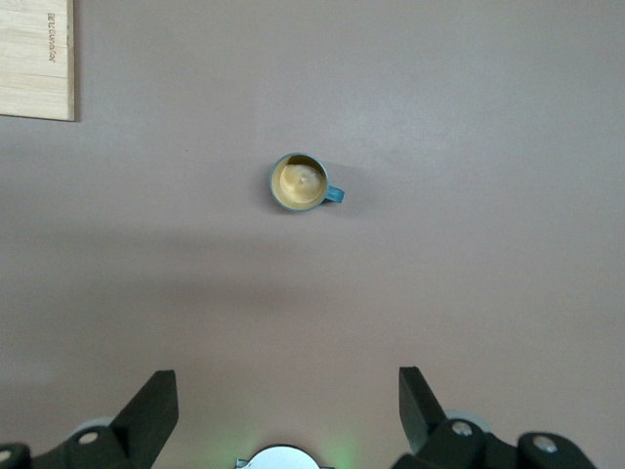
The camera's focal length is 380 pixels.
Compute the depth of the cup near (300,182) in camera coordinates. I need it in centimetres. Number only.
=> 61.8
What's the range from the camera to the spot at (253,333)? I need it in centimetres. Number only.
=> 66.4
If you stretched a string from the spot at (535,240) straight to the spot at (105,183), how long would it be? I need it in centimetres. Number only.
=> 72.2
